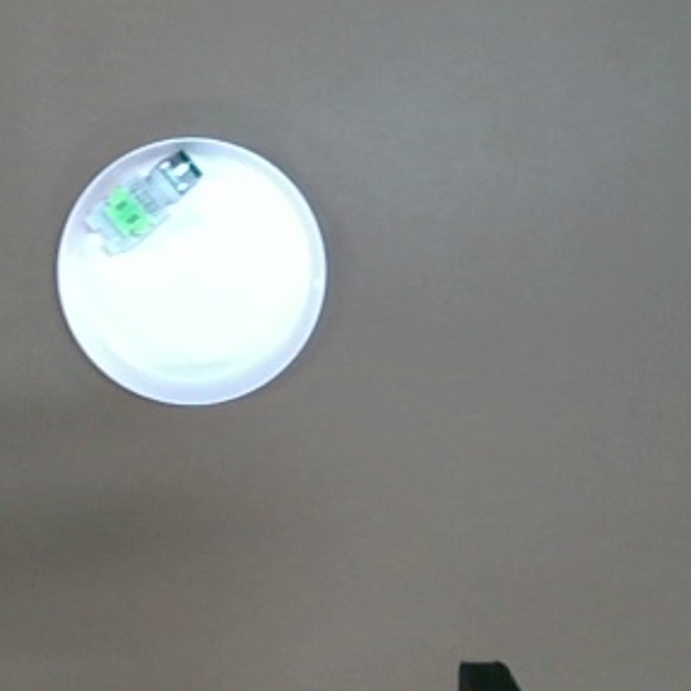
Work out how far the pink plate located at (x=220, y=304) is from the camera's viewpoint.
About 66.4 cm.
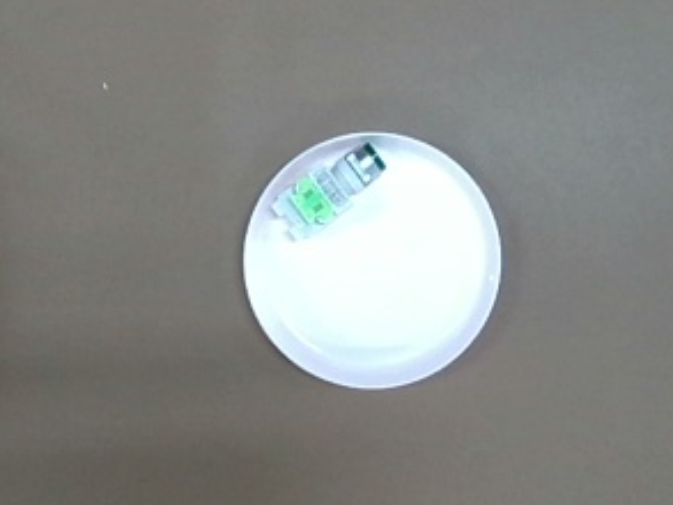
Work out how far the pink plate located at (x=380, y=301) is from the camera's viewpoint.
About 65.8 cm.
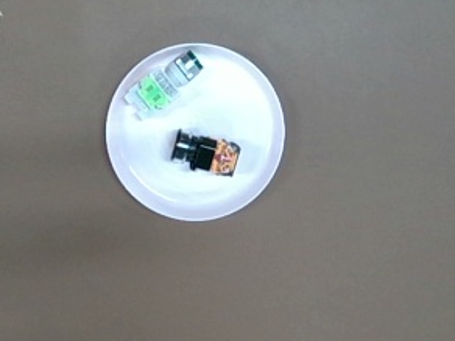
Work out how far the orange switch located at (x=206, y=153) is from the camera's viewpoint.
About 62.1 cm.
